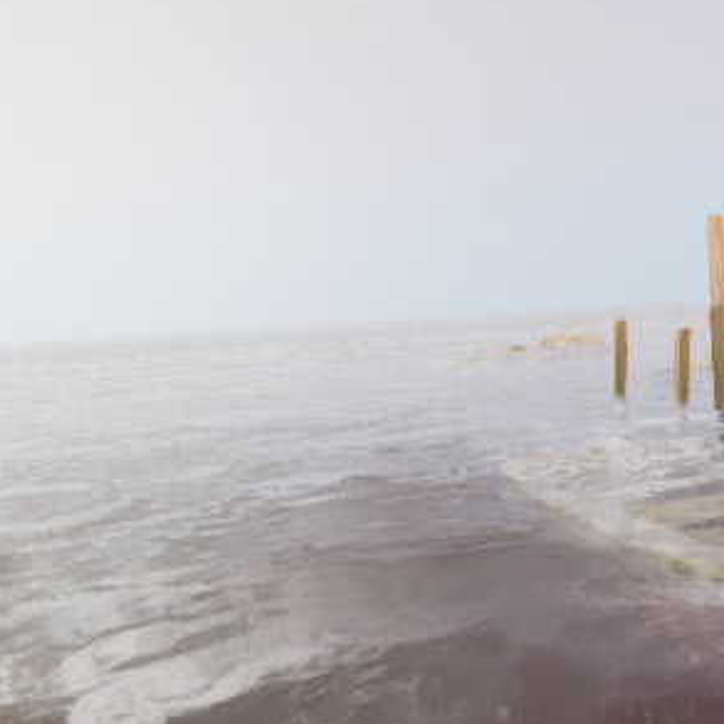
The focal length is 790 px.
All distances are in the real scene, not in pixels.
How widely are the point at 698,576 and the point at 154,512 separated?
1238 cm

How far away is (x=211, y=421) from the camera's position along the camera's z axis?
1334 inches

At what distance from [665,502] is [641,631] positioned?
3609 millimetres

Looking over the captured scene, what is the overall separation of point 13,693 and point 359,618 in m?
3.89

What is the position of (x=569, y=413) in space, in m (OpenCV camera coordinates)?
(7.51, 1.88, 27.62)

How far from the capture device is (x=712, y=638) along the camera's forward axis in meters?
7.46

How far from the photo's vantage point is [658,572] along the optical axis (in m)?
8.77

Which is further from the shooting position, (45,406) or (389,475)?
(45,406)

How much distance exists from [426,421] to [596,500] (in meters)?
16.6

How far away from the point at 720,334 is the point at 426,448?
8669 mm

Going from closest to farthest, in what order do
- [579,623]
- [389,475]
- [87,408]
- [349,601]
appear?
[579,623] → [349,601] → [389,475] → [87,408]

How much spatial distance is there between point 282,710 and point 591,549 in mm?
4566

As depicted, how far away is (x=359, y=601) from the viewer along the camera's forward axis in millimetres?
11020

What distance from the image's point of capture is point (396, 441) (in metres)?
24.7

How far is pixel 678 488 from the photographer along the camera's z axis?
12.4 meters

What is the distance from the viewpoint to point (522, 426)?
84.0ft

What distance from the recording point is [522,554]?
12333 millimetres

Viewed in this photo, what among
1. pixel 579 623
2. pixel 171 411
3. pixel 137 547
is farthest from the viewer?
pixel 171 411

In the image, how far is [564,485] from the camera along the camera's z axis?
43.5 feet

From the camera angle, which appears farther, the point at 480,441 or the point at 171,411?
the point at 171,411

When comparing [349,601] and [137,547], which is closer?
[349,601]

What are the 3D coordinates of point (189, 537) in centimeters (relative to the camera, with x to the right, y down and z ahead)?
(-310, 325, 1529)

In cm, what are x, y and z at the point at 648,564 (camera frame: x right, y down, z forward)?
(335, 235, 895)
